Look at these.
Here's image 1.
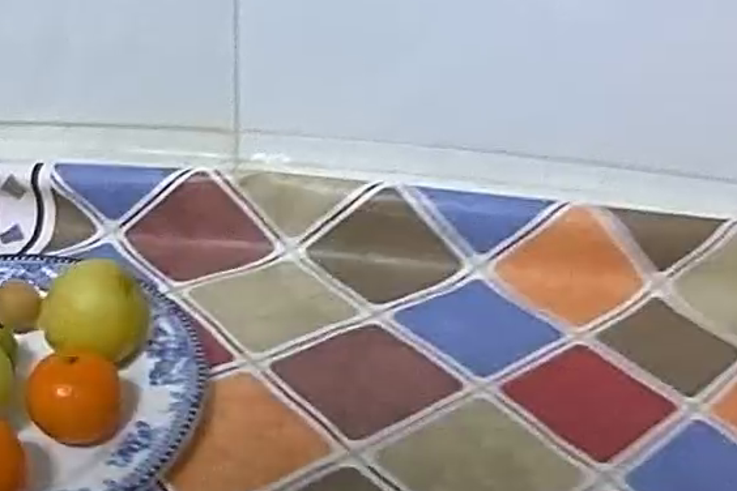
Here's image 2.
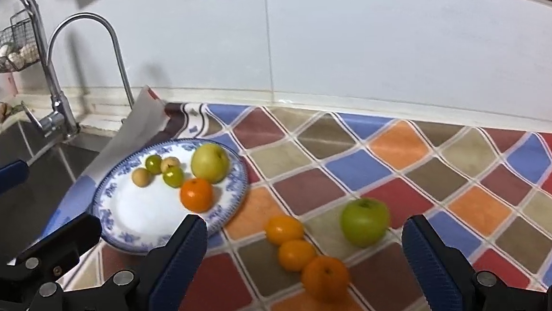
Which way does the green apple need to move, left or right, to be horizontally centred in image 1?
right
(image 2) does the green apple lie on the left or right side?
right
